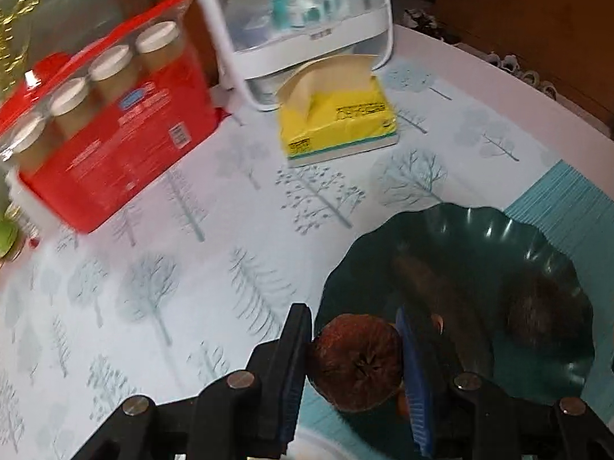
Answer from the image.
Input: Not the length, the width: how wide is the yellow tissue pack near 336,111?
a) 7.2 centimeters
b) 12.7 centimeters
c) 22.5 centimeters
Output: b)
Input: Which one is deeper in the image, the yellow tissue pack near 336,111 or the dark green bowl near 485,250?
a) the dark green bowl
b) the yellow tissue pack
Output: b)
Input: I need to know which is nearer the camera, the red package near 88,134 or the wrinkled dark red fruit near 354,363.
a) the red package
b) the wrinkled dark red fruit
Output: b)
